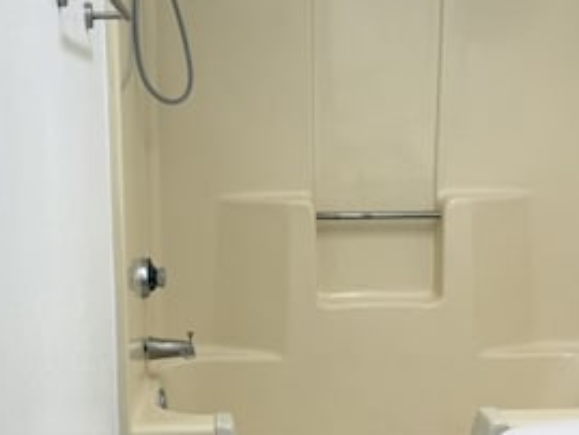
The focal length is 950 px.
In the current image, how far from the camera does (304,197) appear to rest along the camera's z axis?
2.96 meters

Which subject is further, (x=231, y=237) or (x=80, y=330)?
(x=231, y=237)

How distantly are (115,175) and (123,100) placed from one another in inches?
11.3

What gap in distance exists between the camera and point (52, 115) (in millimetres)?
1409

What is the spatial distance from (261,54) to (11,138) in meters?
1.88

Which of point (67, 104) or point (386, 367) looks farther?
point (386, 367)

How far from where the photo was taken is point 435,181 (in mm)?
3016

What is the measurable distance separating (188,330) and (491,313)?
3.10 ft

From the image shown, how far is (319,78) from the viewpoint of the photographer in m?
2.96

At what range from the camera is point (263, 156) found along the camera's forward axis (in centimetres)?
296

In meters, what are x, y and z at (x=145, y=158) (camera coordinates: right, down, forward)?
(-0.43, -0.18, 2.82)

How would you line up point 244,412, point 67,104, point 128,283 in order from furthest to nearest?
1. point 244,412
2. point 128,283
3. point 67,104

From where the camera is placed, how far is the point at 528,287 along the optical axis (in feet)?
9.87

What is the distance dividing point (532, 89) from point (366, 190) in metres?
0.60

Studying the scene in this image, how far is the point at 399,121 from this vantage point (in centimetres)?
300

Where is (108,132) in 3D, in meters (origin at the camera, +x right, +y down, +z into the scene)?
(-0.41, -0.19, 2.12)

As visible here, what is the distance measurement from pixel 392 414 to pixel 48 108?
6.01ft

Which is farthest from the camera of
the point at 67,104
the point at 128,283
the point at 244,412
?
the point at 244,412

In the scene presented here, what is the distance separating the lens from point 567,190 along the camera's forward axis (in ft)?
9.96

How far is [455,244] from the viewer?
116 inches

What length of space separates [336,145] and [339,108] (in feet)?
0.37

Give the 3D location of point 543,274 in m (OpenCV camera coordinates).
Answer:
(0.79, 0.18, 3.02)
